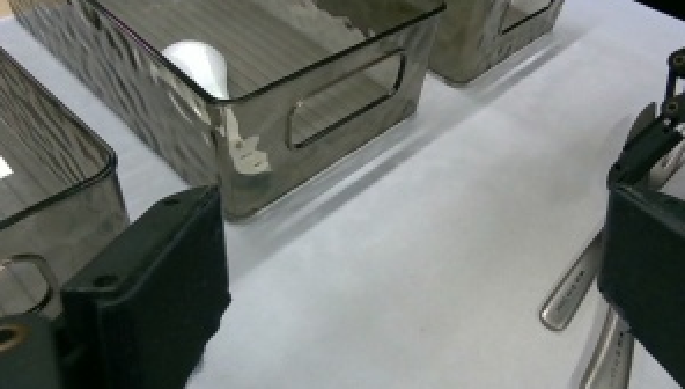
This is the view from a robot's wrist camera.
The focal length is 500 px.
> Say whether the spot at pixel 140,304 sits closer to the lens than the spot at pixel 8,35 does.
yes
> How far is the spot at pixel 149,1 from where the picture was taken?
around 0.390 m
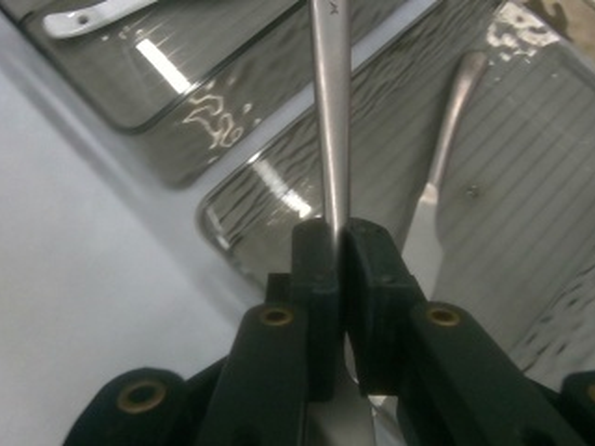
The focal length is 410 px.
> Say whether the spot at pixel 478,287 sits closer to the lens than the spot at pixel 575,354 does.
no
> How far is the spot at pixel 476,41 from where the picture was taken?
around 0.262 m
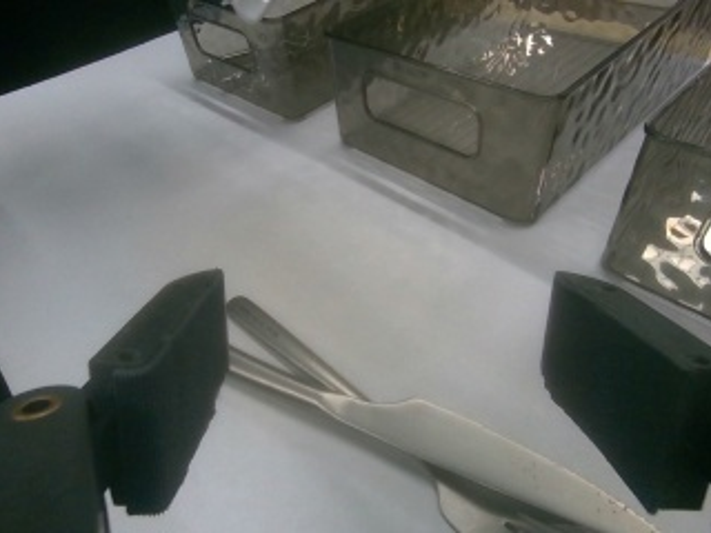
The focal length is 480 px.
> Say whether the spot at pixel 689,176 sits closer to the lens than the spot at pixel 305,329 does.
yes
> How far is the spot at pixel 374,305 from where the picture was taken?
around 0.239 m
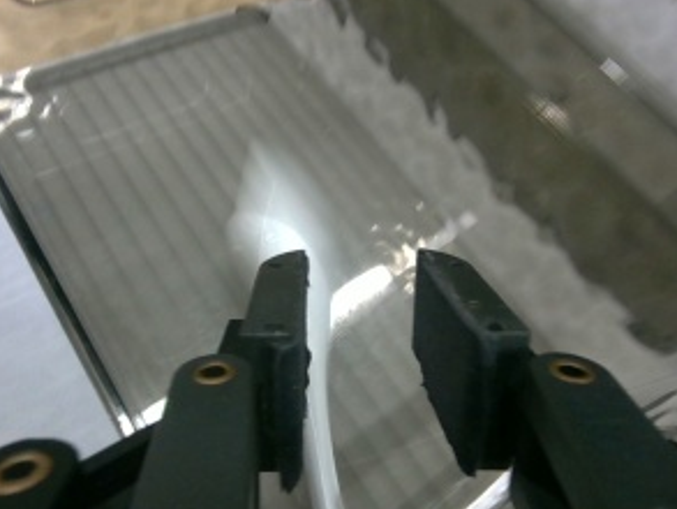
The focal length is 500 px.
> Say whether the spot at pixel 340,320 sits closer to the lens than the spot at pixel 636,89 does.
yes
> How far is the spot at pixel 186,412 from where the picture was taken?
around 0.060 m
